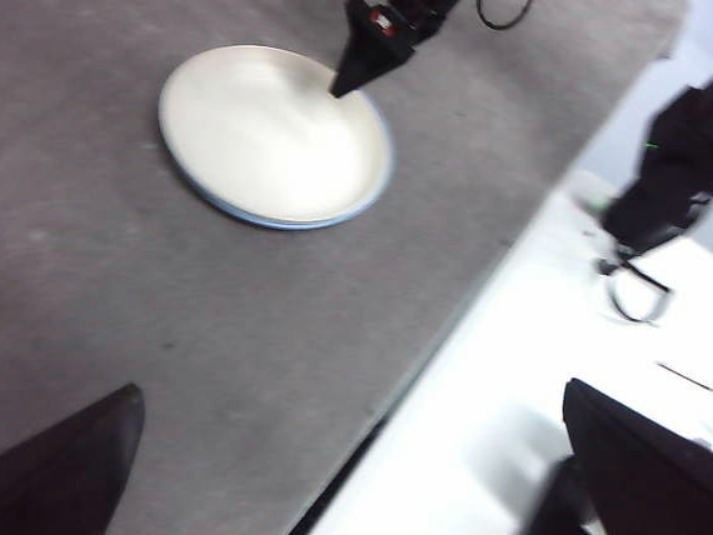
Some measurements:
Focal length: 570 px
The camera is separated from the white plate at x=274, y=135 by 21.1 in.
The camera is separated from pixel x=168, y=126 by 19.3 in.
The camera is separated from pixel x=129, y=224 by 18.2 in.
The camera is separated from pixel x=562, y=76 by 27.0 in.
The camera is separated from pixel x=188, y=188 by 19.3 in.
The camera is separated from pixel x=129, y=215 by 18.3 in.
